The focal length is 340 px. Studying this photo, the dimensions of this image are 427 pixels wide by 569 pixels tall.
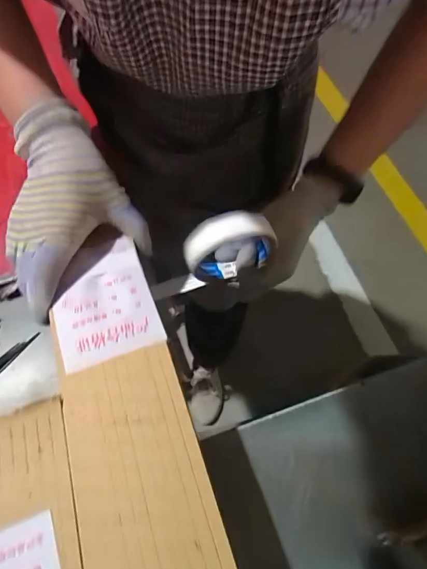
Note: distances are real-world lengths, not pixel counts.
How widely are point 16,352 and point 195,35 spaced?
49.26 inches

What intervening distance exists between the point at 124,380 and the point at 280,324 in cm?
112.6

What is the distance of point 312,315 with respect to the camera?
133.0 cm

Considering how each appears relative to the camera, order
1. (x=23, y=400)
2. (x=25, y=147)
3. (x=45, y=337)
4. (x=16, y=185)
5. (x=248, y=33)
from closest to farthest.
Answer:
(x=248, y=33), (x=25, y=147), (x=16, y=185), (x=23, y=400), (x=45, y=337)

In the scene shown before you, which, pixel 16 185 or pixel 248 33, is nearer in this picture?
pixel 248 33

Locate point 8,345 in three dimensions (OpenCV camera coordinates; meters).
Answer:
(-0.734, 0.218, 1.216)

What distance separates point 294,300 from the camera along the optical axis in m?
1.35

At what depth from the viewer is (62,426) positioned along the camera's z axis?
22.9cm

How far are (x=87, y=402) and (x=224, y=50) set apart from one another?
10.54 inches

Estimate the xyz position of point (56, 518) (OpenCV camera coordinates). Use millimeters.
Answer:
(-94, 140, 204)

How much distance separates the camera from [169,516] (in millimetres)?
207

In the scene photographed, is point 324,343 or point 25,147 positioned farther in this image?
point 324,343

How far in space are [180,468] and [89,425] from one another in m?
0.07

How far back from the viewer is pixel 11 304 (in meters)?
1.28

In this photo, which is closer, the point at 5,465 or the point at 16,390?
the point at 5,465

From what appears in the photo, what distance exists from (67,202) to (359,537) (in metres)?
0.36

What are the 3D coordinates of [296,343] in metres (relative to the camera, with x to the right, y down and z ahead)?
(0.314, 0.226, 1.295)

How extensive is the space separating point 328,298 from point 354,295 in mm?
114

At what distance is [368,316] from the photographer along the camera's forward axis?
4.347 ft

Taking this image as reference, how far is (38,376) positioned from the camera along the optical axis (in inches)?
44.89

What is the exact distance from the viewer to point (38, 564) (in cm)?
19.3

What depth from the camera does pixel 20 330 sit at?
124.1cm

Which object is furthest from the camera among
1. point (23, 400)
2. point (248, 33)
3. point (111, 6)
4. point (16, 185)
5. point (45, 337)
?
point (45, 337)
